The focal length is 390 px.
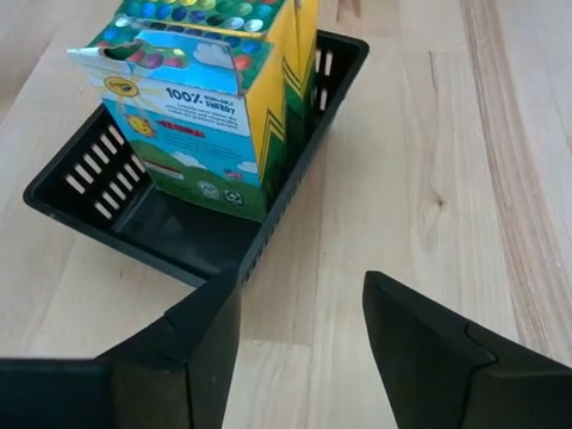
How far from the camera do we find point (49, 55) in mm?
302

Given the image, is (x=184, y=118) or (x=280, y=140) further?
(x=280, y=140)

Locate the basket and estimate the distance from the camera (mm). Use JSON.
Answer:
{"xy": [176, 232], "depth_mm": 218}

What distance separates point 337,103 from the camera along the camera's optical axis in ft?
0.632

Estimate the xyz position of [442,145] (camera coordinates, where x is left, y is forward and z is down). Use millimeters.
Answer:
(-97, 245, -42)

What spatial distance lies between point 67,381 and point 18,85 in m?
0.335

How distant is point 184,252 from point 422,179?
0.477 ft

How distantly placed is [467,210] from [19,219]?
0.267 m

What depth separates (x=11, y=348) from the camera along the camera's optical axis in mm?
190

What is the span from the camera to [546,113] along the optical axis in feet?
0.840

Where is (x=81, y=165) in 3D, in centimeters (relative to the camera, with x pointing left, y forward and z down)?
(10.4, 19.0, -2.5)

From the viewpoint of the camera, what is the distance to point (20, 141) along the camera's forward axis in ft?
0.848

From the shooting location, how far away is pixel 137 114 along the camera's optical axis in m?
0.164

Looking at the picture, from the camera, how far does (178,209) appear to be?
0.226 meters

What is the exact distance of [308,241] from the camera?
21.6cm

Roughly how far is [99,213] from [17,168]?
0.091 metres

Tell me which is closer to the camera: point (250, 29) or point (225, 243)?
point (250, 29)

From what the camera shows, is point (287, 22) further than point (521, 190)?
No
